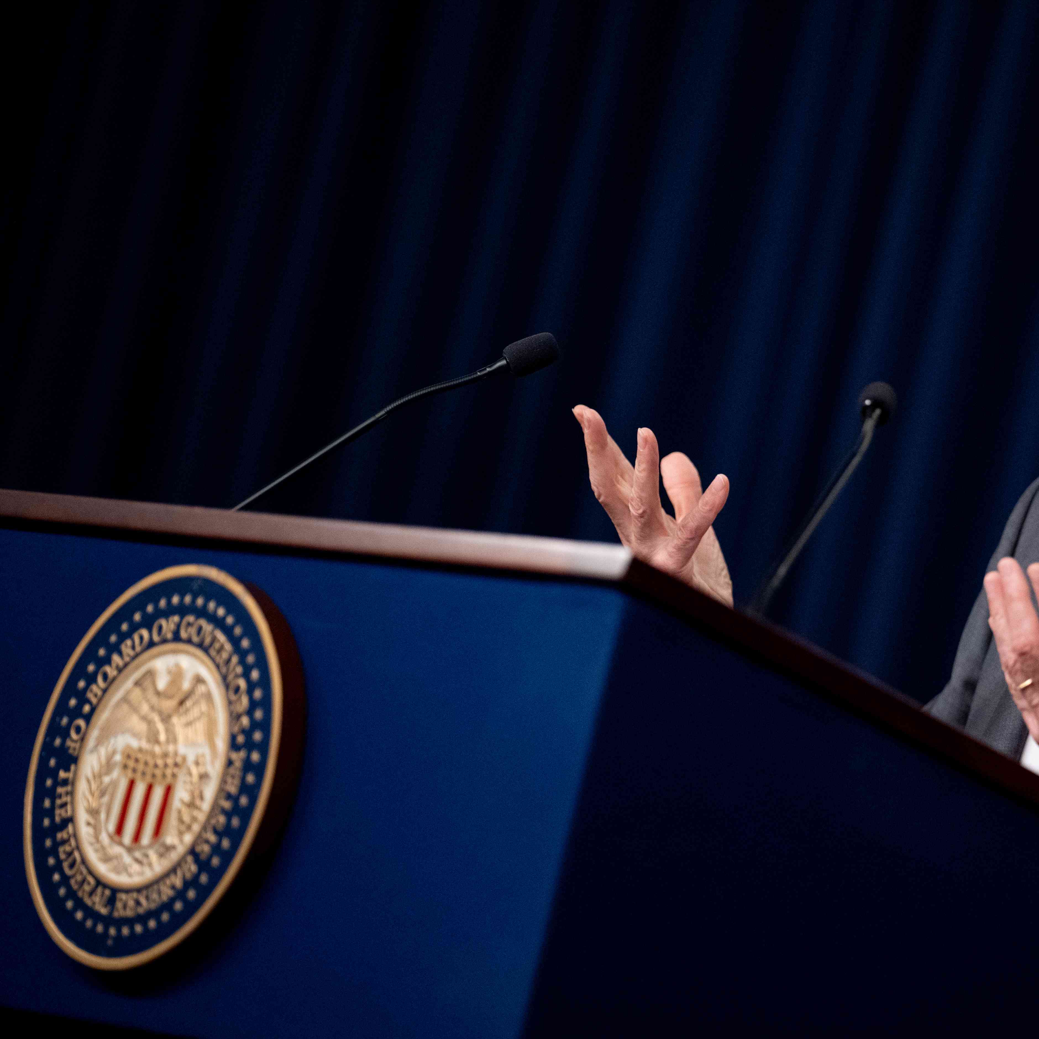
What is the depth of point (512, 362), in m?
6.450
